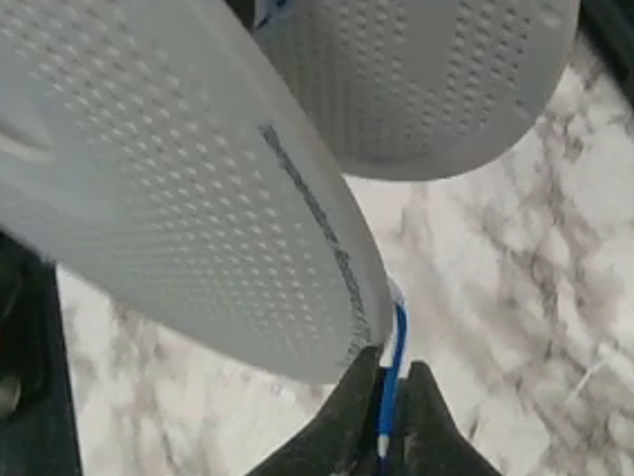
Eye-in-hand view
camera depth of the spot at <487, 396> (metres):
0.406
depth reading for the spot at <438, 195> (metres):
0.475
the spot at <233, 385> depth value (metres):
0.510
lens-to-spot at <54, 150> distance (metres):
0.166
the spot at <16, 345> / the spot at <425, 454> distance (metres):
0.591
